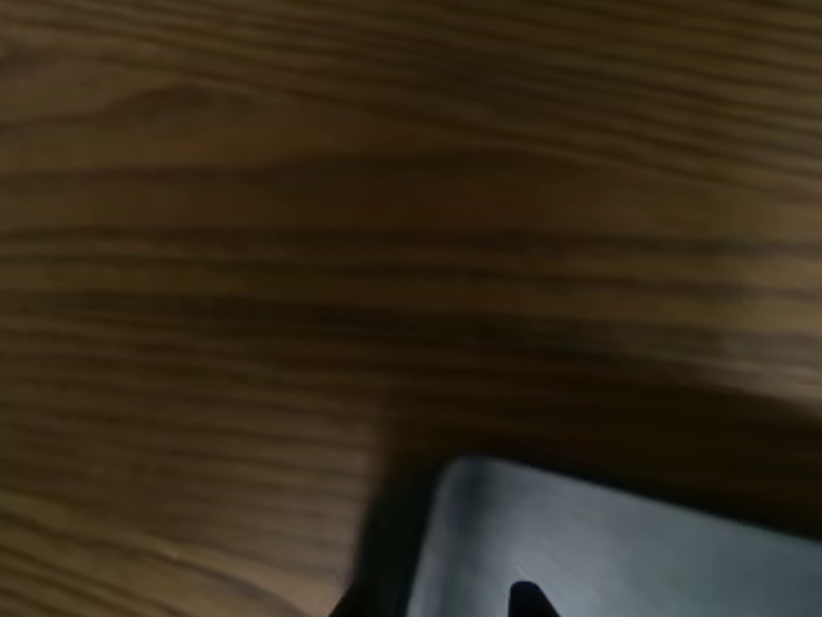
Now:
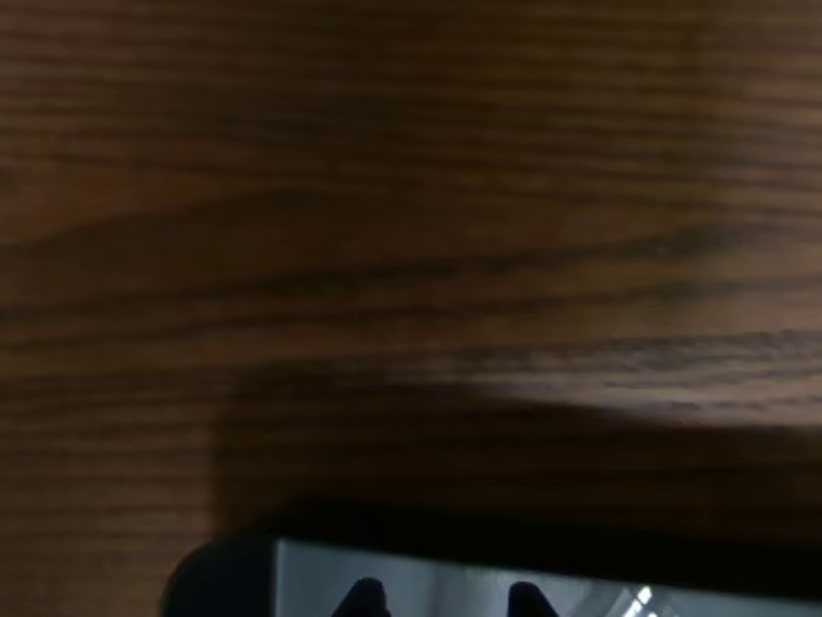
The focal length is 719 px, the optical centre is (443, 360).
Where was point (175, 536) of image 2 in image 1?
[335, 473]
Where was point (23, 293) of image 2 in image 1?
[234, 214]
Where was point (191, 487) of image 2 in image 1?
[361, 426]
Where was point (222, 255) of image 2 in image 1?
[436, 204]
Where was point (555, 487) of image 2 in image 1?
[724, 473]
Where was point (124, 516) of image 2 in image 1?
[288, 447]
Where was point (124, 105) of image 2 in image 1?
[369, 51]
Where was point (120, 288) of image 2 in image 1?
[330, 222]
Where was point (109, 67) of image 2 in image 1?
[361, 15]
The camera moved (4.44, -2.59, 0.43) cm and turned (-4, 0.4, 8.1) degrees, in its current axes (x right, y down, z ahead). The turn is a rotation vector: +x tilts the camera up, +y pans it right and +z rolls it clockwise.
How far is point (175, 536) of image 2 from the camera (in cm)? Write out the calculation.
Same point in image 1: (335, 473)
Lens distortion: small
Corrected for the turn = (335, 473) rotated by (4, -0.4, -8.1) degrees = (344, 437)
Shift in x = 344 − 175 = 169 px
Pixels from centre = 344 − 443 = -99 px
Depth = (focal length × move right − pixels from centre × move ahead) ÷ shift = (719 × 4.44 − (-99) × 0.43) ÷ 169 = (3192.36 − (-42.57)) ÷ 169 = 3234.93 ÷ 169 = 19.1 cm
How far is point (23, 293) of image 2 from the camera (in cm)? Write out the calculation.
Same point in image 1: (234, 214)
Lens distortion: small
Corrected for the turn = (234, 214) rotated by (4, -0.4, -8.1) degrees = (203, 193)
Shift in x = 203 − 23 = 180 px
Pixels from centre = 203 − 443 = -240 px
Depth = (focal length × move right − pixels from centre × move ahead) ÷ shift = (719 × 4.44 − (-240) × 0.43) ÷ 180 = (3192.36 − (-103.2)) ÷ 180 = 3295.56 ÷ 180 = 18.3 cm
